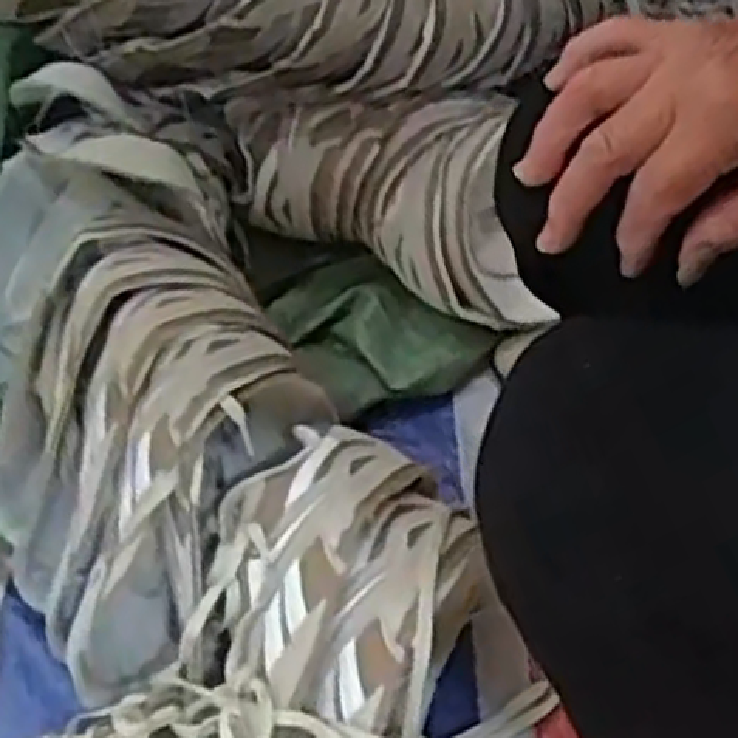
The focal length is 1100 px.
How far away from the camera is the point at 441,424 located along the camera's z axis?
2.774 feet

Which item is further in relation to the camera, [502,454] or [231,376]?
[231,376]

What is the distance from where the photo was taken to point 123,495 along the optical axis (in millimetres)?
678

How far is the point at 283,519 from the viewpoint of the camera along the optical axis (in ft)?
2.13

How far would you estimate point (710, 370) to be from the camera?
42.4cm

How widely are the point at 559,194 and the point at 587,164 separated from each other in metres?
0.02

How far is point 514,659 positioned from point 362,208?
350mm

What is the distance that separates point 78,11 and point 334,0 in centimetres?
18.4

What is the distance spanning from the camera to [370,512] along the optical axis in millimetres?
640

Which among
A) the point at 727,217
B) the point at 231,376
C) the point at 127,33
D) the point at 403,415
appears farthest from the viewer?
the point at 403,415

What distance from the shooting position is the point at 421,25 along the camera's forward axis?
2.409ft

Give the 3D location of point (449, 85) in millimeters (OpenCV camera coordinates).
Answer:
(60, -211, 802)

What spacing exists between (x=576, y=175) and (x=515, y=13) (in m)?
0.39

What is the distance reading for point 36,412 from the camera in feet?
2.50

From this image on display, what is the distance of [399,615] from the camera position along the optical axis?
0.61 m

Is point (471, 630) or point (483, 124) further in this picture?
point (483, 124)

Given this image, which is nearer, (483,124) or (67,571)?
(67,571)

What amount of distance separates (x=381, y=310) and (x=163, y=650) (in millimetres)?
290

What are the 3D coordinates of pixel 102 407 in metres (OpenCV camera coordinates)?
(-0.163, 0.023, 0.691)

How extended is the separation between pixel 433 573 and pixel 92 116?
430 millimetres

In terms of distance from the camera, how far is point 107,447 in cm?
68.4

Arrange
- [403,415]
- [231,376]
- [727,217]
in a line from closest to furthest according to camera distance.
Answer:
[727,217], [231,376], [403,415]

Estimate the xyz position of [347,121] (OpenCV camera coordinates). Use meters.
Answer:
(-0.016, -0.186, 0.815)
